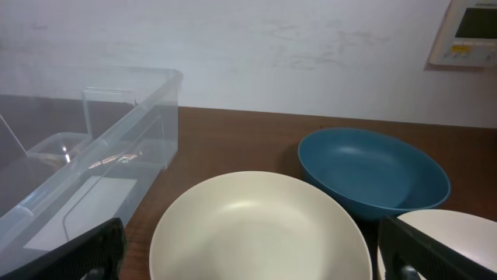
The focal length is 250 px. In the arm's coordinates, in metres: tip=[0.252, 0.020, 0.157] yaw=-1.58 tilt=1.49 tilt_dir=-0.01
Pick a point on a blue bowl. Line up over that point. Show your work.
Blue bowl: pixel (382, 178)
Going straight down, the gripper lands: below the picture
Offset right in the picture ≈ 0.225 m
Offset up in the picture ≈ 0.259 m
Picture right, in the arm's axes = (cos(yaw), sin(yaw)) = (cos(-1.58), sin(-1.58)) = (-0.009, -1.000)
Picture up, in the arm's axes = (-sin(yaw), cos(yaw)) = (1.000, -0.009)
Move = offset right · picture right + offset up · picture up = 0.225 · (-0.009, -1.000) + 0.259 · (1.000, -0.009) = (0.257, -0.227) m
Goal = tip + move = (0.252, 0.020) + (0.257, -0.227) = (0.509, -0.207) m
Length of the move = √(0.257² + (-0.227)²) = 0.343 m
Lined up to begin with (within 0.02 m)? 0.343 ≥ 0.02, so no
